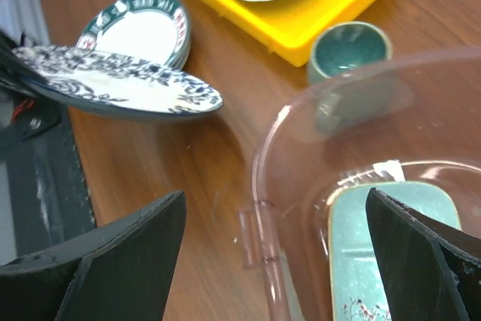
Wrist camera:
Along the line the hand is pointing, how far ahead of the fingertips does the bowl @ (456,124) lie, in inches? approx. 6.5 in
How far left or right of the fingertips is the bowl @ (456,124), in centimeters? right: 18.6 cm
